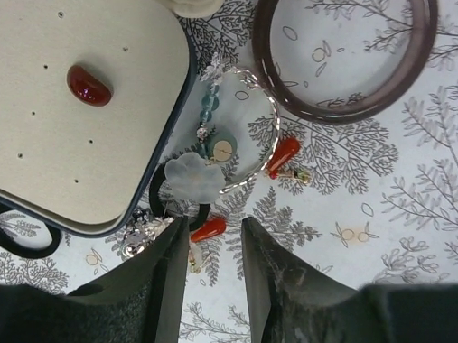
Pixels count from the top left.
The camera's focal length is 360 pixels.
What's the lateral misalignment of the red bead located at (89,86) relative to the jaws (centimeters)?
About 4.8 cm left.
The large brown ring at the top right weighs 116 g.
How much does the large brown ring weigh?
The large brown ring weighs 116 g.
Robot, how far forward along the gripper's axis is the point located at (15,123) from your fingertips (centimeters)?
3.0 cm ahead.
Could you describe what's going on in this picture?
A mix of jewelry and small trinkets, including bracelet-like rings, beads and glossy red pieces, lies on a white surface with a grey leaf pattern. A pale tray with a dark rim sits at the left with a shiny red piece inside it. Two dark gripper fingers reach in from the bottom.
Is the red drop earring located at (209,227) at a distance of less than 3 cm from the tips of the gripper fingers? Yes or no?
no
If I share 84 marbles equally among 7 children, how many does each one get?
Each child gets 12 marbles.
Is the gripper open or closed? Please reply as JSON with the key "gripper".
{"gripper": "open"}
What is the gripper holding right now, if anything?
Nothing that can be seen
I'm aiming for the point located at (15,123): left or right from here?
Should be left.
